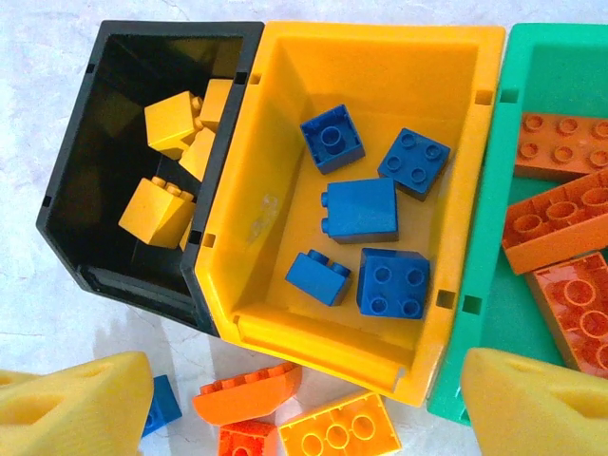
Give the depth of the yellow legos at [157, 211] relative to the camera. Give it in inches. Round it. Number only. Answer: 10
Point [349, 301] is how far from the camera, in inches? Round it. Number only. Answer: 9
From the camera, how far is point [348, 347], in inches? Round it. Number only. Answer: 8
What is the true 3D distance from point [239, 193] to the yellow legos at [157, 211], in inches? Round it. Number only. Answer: 4
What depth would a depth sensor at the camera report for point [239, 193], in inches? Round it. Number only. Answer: 8
